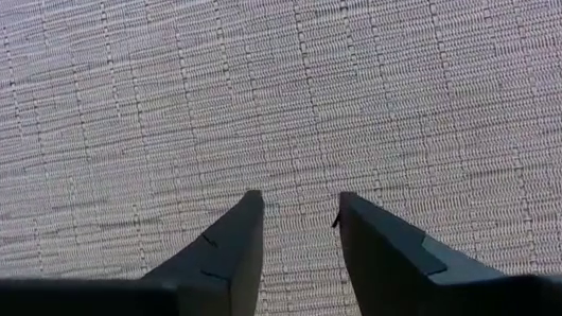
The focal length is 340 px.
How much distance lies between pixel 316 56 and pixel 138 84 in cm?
8.6

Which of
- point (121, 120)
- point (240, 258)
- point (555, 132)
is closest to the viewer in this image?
point (240, 258)

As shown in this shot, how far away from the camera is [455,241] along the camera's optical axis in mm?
143

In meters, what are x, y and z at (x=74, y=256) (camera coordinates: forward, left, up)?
(0.170, 0.102, -0.049)

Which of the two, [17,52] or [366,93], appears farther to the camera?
[17,52]

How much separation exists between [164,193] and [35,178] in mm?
71

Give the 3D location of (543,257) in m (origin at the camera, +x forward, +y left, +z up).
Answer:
(0.138, -0.106, -0.040)

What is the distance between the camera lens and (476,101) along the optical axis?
0.142 m

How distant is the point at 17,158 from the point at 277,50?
0.143 m

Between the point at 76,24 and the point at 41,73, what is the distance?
3.1cm

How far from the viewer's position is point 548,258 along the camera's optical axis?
138 mm

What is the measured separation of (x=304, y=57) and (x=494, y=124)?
0.084 meters

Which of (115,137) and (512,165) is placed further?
(115,137)

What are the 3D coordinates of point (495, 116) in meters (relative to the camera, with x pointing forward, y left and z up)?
(0.141, -0.088, 0.017)

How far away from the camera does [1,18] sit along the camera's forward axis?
175mm

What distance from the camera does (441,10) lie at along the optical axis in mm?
144

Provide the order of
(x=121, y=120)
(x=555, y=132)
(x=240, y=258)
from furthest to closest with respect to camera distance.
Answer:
(x=121, y=120), (x=555, y=132), (x=240, y=258)

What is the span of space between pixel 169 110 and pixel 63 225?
80 millimetres

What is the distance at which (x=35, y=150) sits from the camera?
0.567ft

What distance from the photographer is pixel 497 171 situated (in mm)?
141

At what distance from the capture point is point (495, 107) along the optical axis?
0.141 m

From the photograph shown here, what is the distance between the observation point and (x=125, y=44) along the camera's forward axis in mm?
165
